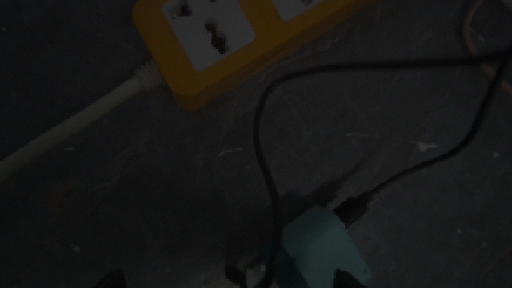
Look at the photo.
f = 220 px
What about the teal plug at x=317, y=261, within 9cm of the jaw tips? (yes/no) Yes
